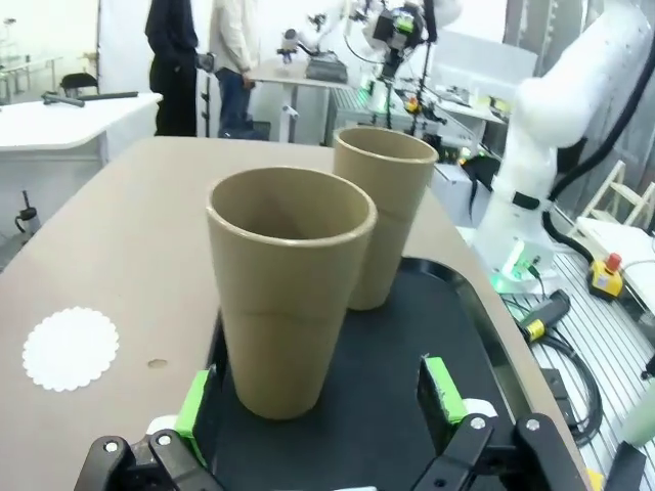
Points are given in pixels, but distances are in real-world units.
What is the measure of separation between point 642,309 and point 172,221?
3.360 feet

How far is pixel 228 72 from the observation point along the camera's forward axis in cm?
194.7

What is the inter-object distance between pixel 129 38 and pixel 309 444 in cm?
274.5

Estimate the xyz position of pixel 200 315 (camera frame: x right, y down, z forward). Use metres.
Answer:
(-0.114, 0.061, 0.323)

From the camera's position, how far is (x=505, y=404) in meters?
0.271

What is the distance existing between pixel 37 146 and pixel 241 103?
1.521m

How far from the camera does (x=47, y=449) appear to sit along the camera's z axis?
0.181 metres

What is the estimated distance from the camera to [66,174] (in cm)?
118.3

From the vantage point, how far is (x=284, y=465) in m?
0.214

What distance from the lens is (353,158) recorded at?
0.268 m

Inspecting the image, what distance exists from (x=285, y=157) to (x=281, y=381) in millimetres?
538

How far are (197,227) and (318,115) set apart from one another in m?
2.504

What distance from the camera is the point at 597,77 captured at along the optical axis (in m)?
0.449

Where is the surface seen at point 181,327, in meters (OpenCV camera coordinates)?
(-0.126, 0.070, 0.306)

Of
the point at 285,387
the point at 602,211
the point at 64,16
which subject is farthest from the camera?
the point at 64,16

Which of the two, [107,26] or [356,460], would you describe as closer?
[356,460]

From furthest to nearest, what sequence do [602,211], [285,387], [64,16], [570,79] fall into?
[64,16]
[602,211]
[570,79]
[285,387]

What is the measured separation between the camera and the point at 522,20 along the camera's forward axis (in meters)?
3.461

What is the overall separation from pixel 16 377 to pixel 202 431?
0.254 meters

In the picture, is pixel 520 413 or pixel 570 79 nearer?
pixel 520 413

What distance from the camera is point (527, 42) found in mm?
3474

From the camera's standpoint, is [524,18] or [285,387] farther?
[524,18]

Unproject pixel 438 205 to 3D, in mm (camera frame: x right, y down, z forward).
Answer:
(188, -72, 591)
